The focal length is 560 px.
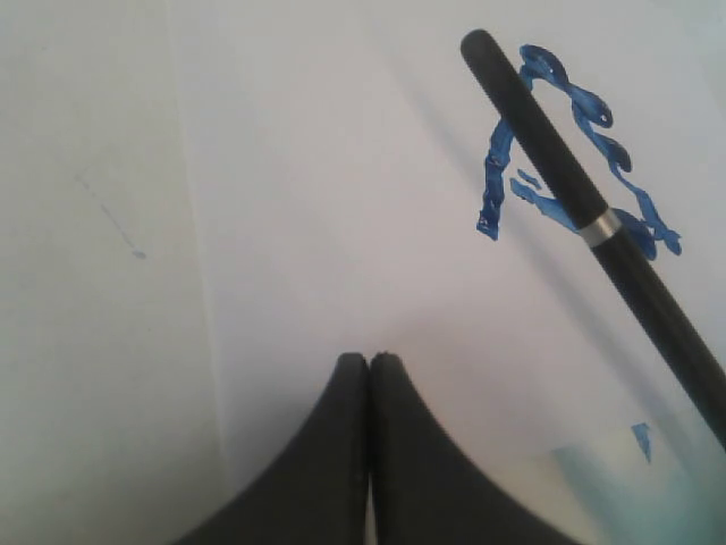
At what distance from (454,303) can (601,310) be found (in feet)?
0.193

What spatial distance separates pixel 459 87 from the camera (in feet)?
0.641

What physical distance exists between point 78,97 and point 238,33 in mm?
50

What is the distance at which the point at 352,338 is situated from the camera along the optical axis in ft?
0.438

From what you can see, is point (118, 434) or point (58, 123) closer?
point (118, 434)

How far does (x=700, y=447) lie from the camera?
17.5cm

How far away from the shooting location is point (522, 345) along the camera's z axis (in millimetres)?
158

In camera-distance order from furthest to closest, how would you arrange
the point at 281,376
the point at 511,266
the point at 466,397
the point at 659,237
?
the point at 659,237 > the point at 511,266 > the point at 466,397 > the point at 281,376

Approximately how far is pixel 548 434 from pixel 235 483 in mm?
84

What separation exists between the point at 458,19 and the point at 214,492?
0.181m

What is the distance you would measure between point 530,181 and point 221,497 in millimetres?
138

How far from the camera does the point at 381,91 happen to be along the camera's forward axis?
0.176 meters

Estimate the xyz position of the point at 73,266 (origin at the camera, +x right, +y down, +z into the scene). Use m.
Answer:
(-0.057, 0.004, 0.112)

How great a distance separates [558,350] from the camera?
0.539 feet

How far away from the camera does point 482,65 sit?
125 millimetres

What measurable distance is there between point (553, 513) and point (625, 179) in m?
0.134

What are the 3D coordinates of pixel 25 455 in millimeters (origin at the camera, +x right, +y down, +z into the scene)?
(-57, 36, 96)

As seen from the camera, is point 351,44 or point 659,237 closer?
point 351,44

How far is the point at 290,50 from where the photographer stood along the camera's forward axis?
16.5 cm

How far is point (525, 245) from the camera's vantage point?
177 millimetres

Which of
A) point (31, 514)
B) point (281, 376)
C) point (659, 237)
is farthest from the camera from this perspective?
point (659, 237)

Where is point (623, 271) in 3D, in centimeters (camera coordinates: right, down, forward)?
(5.9, 0.6, 12.7)

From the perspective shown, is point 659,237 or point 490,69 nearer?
point 490,69
